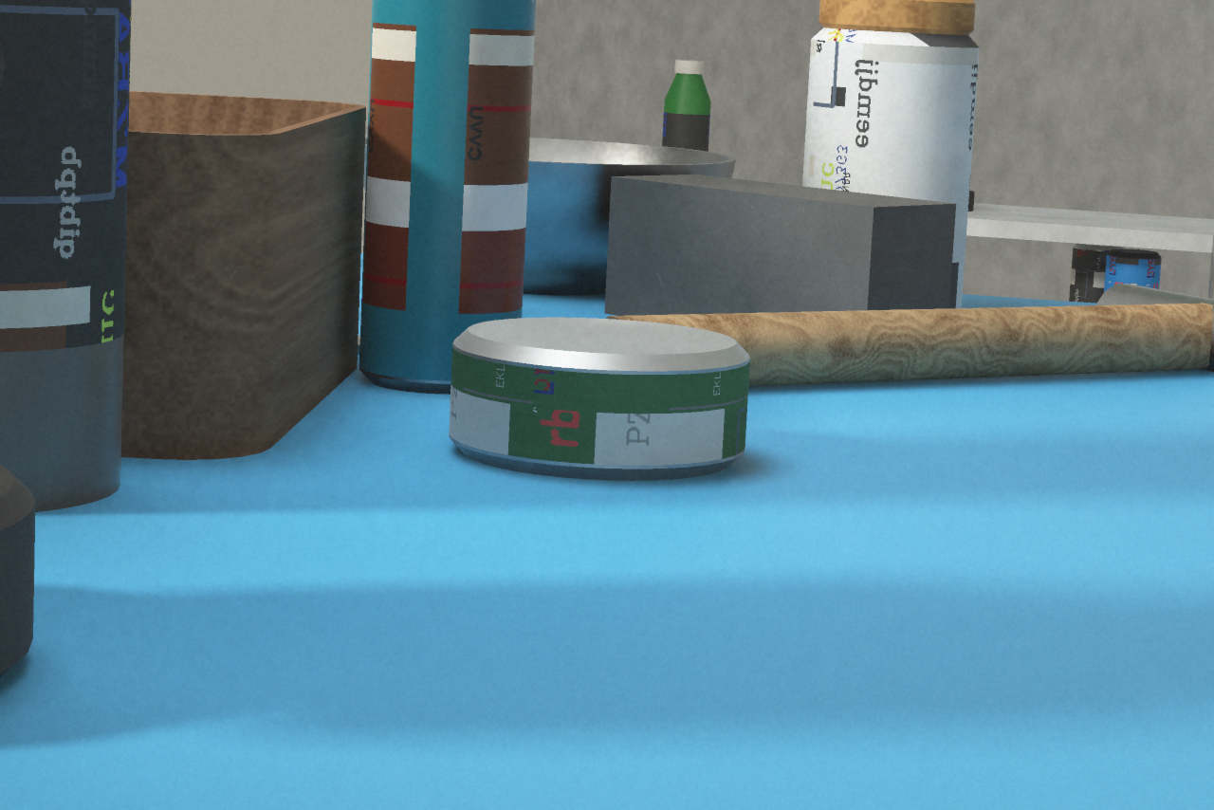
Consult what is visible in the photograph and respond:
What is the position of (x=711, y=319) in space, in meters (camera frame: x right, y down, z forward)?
(0.035, -0.029, 0.921)

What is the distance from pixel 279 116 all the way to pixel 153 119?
0.145 feet

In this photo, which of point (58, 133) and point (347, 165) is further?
point (347, 165)

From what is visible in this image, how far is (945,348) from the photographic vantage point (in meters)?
0.96

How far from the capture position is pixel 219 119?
0.95m

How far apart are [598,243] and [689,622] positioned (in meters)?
0.57

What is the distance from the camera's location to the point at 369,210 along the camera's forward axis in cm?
89.3

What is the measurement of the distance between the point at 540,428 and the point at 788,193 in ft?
1.13

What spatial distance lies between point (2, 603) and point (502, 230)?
1.314 ft

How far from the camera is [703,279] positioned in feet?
3.57

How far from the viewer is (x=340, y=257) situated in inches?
34.86

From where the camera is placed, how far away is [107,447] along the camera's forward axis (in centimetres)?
69.3

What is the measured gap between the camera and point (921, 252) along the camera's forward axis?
3.453 ft

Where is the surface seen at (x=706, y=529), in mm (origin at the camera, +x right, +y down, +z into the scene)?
(25, 31, 692)

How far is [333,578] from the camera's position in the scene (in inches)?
24.27

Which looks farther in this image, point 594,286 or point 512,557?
point 594,286

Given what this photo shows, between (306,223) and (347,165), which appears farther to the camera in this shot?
(347,165)
